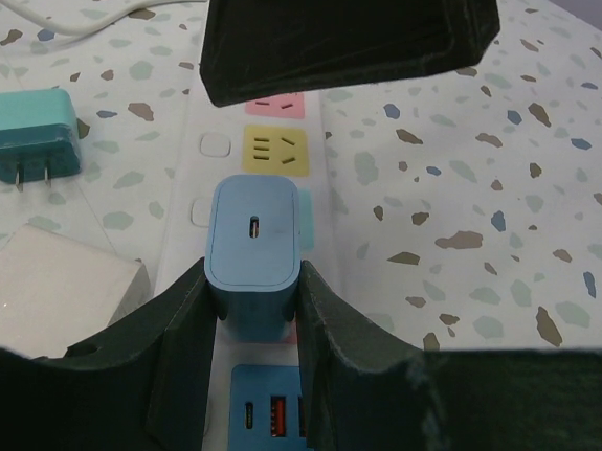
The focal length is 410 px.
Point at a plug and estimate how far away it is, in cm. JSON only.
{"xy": [31, 137], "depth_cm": 20.0}
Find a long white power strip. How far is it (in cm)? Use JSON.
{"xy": [217, 144], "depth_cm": 21.1}
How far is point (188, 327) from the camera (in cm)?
9.9
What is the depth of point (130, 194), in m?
0.221
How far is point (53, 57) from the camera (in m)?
0.275
